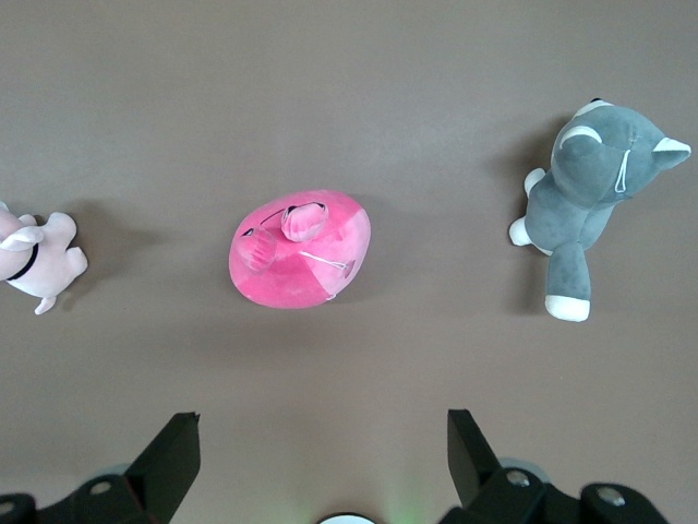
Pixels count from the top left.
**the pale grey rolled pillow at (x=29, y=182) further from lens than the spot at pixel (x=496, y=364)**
I can't see the pale grey rolled pillow here.

